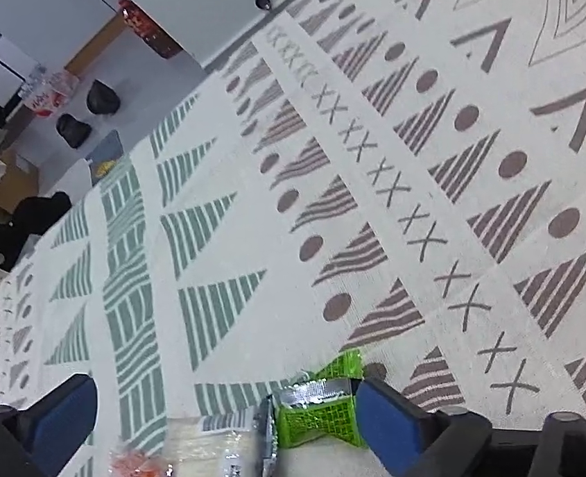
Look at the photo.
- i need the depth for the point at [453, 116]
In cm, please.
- About 29.1 centimeters
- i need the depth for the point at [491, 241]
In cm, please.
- About 24.2 centimeters
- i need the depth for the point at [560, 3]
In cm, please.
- About 26.1 centimeters
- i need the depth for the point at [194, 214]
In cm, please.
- About 40.8 centimeters
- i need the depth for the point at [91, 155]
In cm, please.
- About 179.5 centimeters
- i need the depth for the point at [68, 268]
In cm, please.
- About 50.9 centimeters
